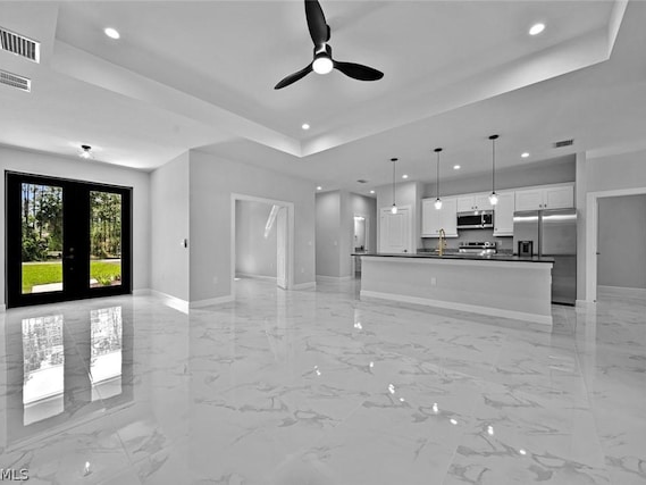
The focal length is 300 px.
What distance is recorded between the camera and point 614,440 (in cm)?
180

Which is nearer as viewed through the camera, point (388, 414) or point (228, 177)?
point (388, 414)

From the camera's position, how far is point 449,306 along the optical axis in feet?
17.5

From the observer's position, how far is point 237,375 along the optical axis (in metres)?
2.55

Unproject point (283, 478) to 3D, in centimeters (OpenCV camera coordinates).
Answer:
(-20, 115, 144)

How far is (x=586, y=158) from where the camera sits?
5.78 m

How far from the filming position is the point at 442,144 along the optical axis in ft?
16.4

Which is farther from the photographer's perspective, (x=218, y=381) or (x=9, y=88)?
(x=9, y=88)

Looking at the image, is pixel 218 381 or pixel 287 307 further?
pixel 287 307

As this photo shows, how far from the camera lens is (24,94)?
318 cm

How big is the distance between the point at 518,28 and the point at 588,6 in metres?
0.46

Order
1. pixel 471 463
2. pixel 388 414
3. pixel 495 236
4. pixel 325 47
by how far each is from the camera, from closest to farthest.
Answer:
pixel 471 463
pixel 388 414
pixel 325 47
pixel 495 236

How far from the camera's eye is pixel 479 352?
3.17 metres

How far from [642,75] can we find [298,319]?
467cm

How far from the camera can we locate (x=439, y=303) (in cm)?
544

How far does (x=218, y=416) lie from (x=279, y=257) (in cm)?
569

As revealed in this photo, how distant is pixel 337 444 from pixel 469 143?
16.0ft

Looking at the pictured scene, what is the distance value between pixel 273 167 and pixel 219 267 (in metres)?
2.36

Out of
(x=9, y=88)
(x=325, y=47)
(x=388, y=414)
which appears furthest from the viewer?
(x=9, y=88)

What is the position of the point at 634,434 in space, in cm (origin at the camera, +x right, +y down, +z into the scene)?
(186, 115, 187)

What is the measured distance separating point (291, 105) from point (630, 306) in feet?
22.8

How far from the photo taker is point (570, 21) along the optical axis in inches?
104

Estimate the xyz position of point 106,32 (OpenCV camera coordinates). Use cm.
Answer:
(-196, -189, 259)
